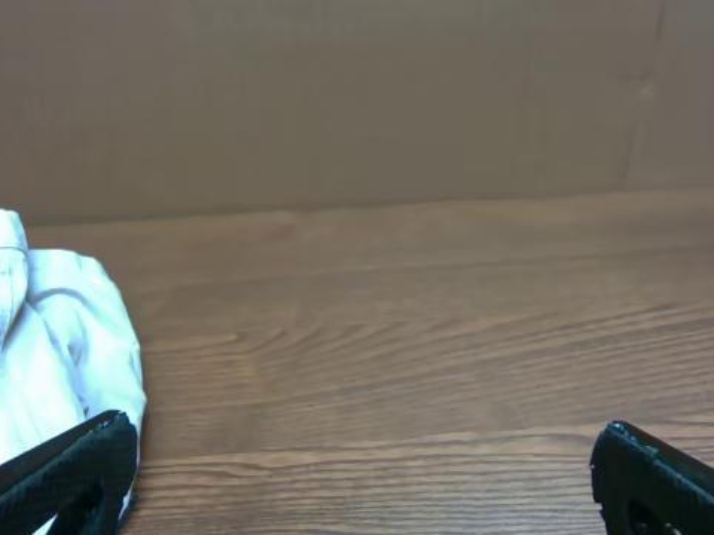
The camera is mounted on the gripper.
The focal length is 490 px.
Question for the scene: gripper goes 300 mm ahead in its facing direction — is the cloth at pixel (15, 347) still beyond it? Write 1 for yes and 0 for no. 0
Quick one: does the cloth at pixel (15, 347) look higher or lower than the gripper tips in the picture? higher
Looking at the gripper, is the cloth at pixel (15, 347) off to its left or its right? left
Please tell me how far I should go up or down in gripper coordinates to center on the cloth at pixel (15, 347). down by 96 mm
